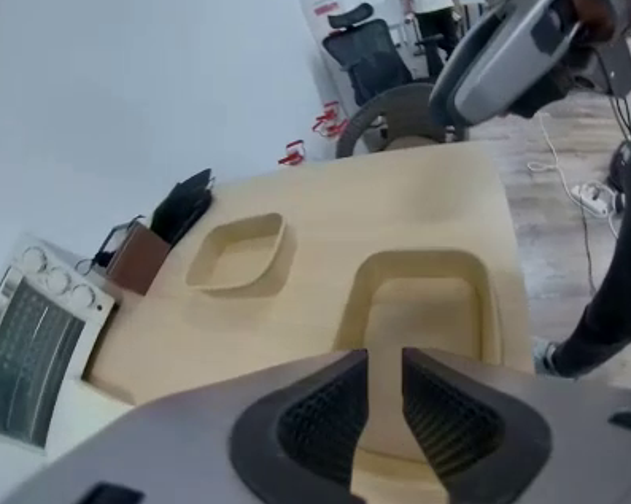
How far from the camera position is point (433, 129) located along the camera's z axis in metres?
0.778

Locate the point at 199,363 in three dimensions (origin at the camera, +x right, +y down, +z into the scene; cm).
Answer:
(-16.2, 15.0, 31.7)

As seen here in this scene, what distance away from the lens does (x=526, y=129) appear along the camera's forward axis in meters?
1.197

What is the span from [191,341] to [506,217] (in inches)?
18.00

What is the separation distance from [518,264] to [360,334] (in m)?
0.176

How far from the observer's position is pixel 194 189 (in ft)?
1.986

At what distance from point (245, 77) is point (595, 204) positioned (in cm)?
196.2

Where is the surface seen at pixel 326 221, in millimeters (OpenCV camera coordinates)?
(16, -45, 356)

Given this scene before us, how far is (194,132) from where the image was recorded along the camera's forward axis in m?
0.904

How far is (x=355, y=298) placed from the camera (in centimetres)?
22.1

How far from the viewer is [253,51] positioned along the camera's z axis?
42.57 inches

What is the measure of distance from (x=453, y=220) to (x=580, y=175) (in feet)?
4.992

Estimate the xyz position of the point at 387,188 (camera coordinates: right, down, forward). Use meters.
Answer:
(0.105, -0.096, 0.338)

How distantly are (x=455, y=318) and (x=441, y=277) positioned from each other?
43mm

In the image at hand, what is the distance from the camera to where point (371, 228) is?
1.013 ft

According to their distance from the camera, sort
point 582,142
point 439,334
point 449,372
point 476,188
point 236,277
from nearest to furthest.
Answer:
point 449,372
point 439,334
point 476,188
point 236,277
point 582,142

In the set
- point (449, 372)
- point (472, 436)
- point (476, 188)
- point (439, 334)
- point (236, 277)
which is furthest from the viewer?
point (236, 277)

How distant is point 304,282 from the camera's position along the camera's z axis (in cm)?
31.0

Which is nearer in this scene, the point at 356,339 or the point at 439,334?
the point at 439,334

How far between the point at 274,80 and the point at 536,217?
1.668m

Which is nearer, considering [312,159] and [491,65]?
[491,65]

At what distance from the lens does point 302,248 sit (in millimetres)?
346

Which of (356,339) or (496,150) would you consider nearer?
(356,339)
